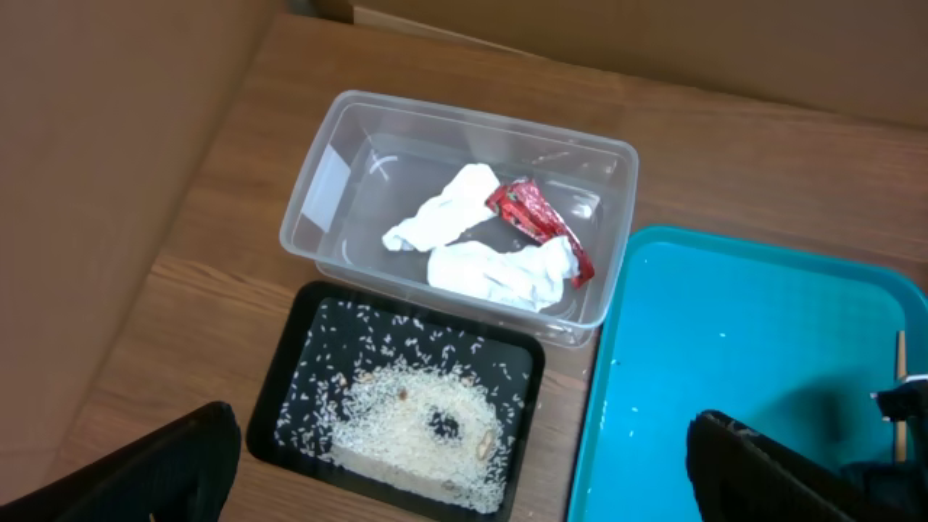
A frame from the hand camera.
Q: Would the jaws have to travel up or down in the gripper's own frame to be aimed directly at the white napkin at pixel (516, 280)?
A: The gripper should go down.
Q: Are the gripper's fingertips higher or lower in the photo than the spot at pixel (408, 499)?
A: The gripper's fingertips are higher in the photo.
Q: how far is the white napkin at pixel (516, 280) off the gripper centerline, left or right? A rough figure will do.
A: Maybe 5 centimetres right.
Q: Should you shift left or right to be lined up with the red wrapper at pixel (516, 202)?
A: right
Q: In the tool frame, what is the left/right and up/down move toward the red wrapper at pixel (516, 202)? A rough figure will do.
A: You'd move 5 centimetres right and 9 centimetres down.
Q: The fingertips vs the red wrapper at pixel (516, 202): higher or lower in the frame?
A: The fingertips are lower in the frame.
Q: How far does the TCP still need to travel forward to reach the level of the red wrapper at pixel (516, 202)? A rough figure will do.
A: The red wrapper at pixel (516, 202): 42 centimetres.
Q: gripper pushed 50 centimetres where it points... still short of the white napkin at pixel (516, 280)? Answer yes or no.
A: No.
